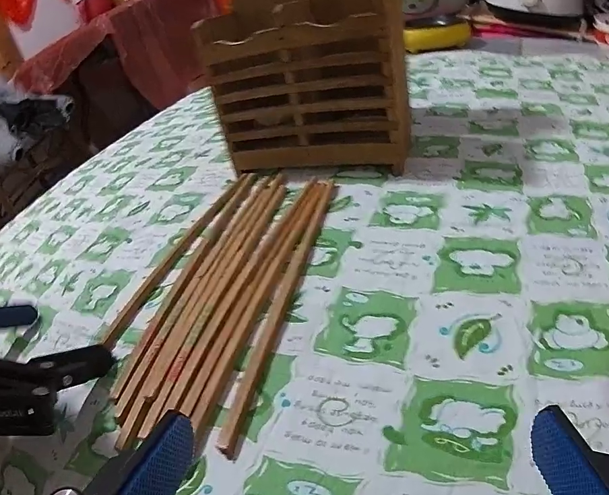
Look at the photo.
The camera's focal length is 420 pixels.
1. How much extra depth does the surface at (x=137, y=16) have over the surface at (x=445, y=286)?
1329 mm
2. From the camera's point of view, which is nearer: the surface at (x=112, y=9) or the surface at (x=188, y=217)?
the surface at (x=188, y=217)
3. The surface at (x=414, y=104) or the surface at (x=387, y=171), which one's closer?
the surface at (x=387, y=171)
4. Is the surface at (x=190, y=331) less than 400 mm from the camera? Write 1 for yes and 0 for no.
1
